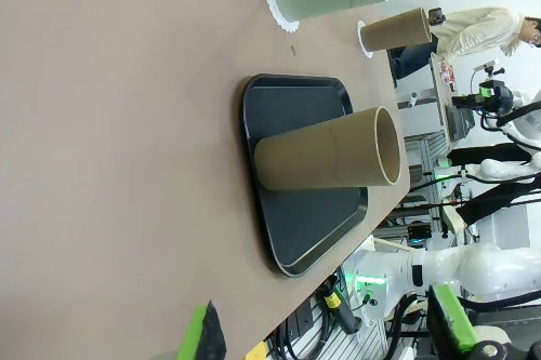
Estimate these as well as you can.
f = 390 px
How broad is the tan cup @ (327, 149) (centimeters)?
7.5 cm.
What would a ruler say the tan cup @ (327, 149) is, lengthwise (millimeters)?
176 mm.
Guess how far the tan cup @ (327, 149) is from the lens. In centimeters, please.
40.7 cm.
